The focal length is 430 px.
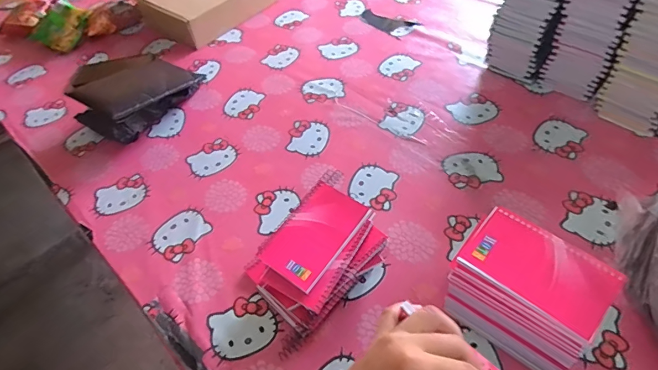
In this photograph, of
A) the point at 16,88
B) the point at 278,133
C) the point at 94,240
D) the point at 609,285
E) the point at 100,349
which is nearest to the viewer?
the point at 609,285

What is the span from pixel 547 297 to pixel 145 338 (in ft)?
4.543

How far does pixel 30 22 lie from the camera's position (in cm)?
102.8

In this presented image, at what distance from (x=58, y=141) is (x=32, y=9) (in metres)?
0.457

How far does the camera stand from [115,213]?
2.214ft

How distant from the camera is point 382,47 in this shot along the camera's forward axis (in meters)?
0.876

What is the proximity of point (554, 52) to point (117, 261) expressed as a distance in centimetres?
76.2

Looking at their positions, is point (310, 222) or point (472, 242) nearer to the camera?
point (472, 242)

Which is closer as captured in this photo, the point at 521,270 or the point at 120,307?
the point at 521,270

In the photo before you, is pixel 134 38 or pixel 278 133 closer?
pixel 278 133

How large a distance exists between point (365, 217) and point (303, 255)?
0.300ft

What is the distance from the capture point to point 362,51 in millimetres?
881

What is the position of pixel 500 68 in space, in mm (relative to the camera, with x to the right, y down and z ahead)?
(319, -218, 779)

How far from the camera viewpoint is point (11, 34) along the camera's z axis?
102.9 centimetres

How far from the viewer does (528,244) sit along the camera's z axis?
17.24 inches

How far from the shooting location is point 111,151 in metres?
0.758

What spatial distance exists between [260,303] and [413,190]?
0.889ft

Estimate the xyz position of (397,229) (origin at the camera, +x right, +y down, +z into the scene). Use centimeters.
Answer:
(9.5, 6.1, 59.7)

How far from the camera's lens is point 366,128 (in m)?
0.731

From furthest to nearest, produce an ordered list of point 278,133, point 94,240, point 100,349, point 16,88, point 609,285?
point 100,349 > point 16,88 > point 278,133 > point 94,240 > point 609,285

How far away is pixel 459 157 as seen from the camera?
26.33 inches

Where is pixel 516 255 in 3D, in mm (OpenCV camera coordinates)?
(189, 71, 434)

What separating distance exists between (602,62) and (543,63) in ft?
0.290
